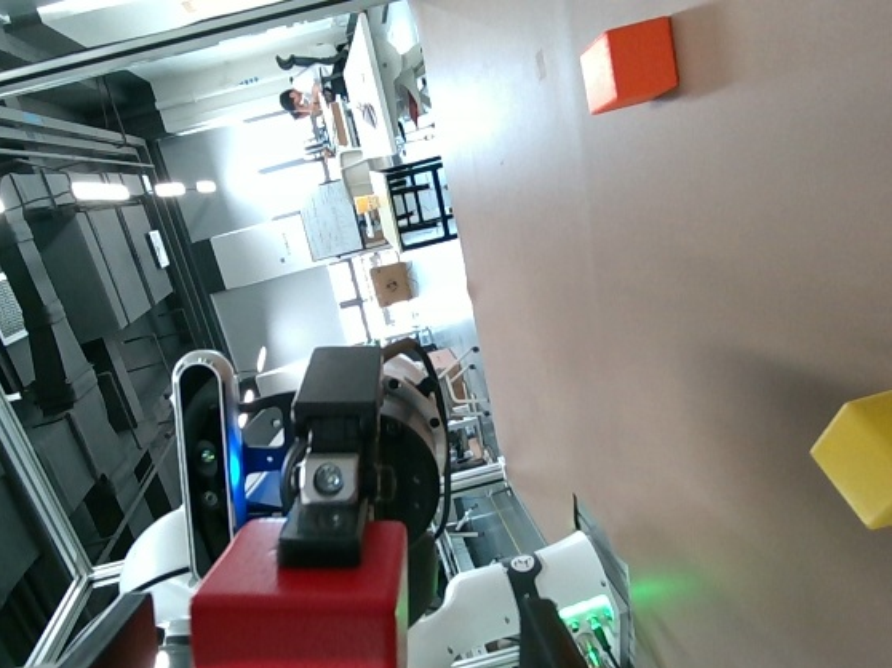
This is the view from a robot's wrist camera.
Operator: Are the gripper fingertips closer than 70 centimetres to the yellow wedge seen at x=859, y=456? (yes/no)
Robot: yes
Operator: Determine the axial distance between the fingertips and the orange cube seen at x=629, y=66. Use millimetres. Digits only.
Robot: 311
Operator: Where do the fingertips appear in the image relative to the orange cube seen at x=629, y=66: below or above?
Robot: below
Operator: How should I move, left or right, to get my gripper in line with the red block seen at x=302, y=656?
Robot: left
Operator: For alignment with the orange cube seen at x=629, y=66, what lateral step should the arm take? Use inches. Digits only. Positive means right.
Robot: 7.5
